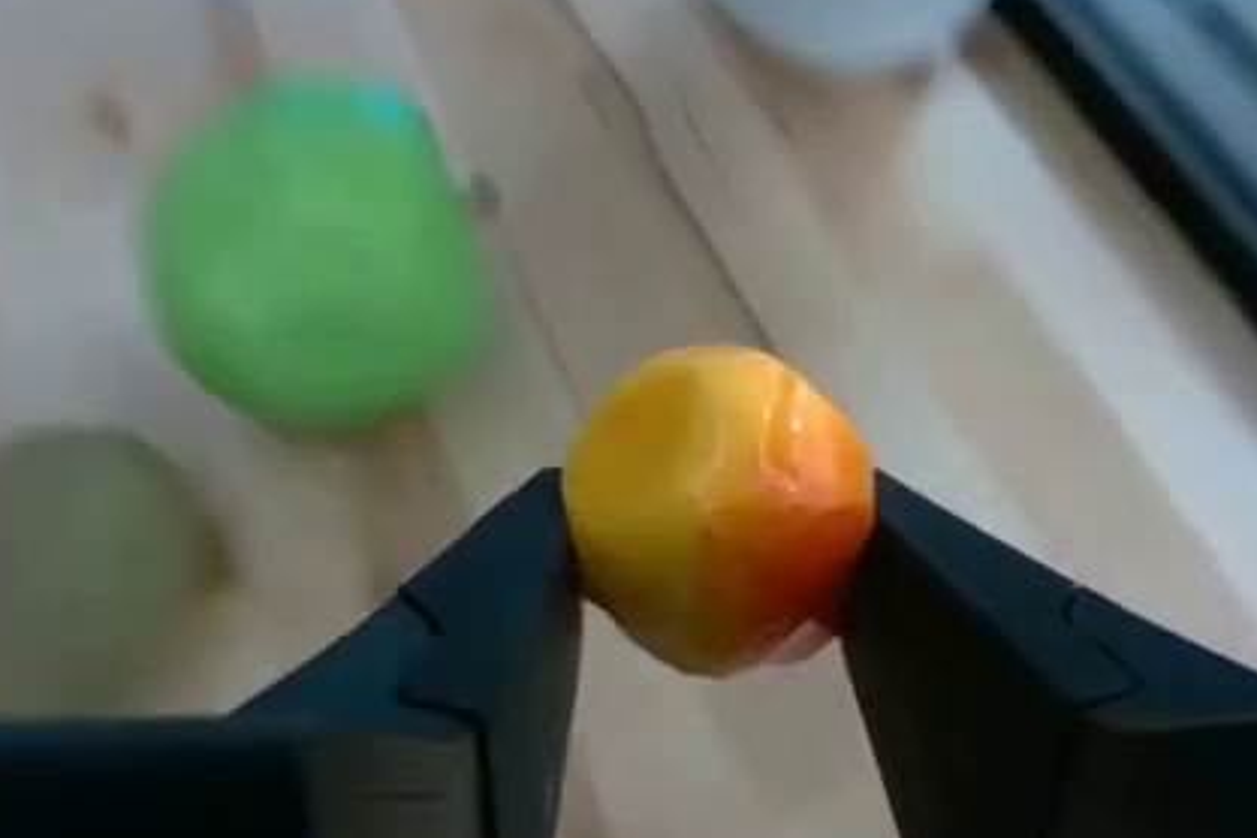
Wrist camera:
Which way should the camera pan to push the green ball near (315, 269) out of the frame as quickly as possible: left or right?
Answer: right
Answer false or true: the small orange-yellow fruit near (721, 462) would be the longer one if set beside the green ball.
Answer: false
If one were laid flat on top of the other, which could end up completely hidden from above, the green ball or the small orange-yellow fruit near (721, 462)?
Answer: the small orange-yellow fruit
If a sheet were pulled sideways across the picture so it covered the small orange-yellow fruit near (721, 462) before the green ball, which side would it come from, right or left?
Answer: right
Trimming the image from the top edge downward, which of the small orange-yellow fruit near (721, 462) or the green ball stays visible longer?
Answer: the small orange-yellow fruit
